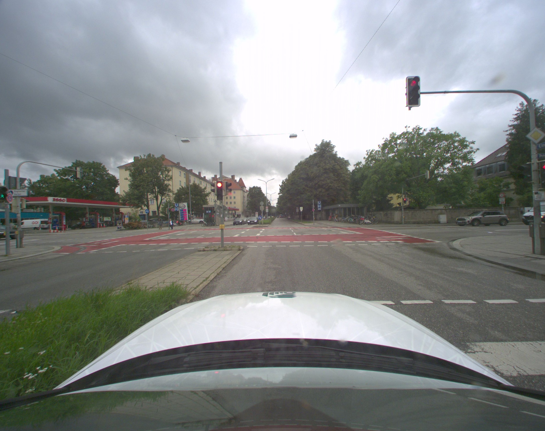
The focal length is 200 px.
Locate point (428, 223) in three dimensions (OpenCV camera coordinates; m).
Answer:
(19.17, 1.16, 25.68)

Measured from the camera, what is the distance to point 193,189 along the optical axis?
51.0m

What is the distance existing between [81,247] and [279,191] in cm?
6181

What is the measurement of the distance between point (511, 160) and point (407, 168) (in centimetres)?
2270

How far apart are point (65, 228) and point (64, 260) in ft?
134

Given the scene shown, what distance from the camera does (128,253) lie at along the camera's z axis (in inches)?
384

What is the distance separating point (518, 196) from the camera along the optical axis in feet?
110

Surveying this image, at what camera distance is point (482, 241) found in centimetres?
997

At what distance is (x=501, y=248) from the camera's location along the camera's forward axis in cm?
796

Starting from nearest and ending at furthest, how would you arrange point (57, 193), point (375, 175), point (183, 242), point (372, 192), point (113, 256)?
point (113, 256) < point (183, 242) < point (375, 175) < point (372, 192) < point (57, 193)

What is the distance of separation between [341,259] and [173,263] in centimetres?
565

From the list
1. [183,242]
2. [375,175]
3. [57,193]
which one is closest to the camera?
[183,242]

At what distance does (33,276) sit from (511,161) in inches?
2047

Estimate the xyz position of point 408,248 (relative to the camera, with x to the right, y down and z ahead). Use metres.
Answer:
(5.86, 1.48, 9.08)

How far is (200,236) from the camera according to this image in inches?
685

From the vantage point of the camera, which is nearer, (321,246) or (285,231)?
(321,246)

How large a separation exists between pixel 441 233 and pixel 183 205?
149 feet

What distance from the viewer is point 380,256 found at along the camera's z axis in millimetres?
7299

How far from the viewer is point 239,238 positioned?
13.9m

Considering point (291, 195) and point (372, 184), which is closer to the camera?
point (372, 184)

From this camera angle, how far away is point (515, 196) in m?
33.8

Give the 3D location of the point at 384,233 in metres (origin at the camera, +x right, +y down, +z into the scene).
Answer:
(8.34, 1.43, 15.79)

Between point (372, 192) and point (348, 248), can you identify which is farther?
point (372, 192)
